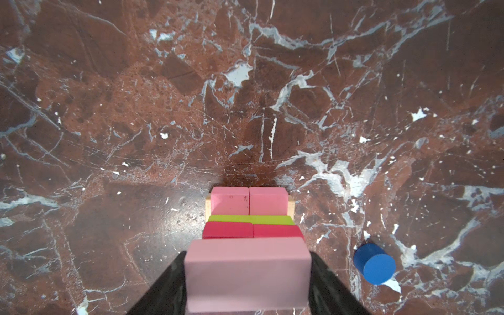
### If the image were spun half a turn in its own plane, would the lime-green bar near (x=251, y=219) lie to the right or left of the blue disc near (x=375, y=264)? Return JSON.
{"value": "right"}

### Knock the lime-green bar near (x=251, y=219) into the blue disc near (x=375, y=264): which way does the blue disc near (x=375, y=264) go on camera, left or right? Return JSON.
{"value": "right"}

